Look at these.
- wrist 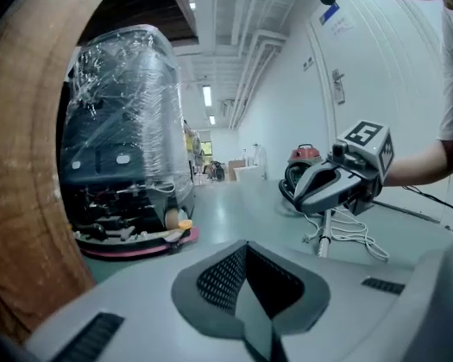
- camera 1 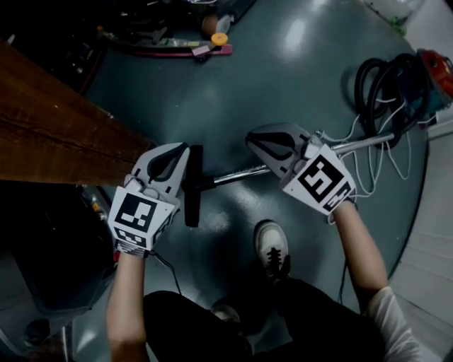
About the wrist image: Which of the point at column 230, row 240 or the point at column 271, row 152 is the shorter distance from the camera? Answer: point at column 230, row 240
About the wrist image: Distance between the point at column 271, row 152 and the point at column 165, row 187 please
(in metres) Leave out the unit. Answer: 2.6
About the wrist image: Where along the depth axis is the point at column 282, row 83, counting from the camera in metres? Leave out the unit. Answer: 1.7
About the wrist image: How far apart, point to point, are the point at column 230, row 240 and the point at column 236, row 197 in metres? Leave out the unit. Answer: 0.7
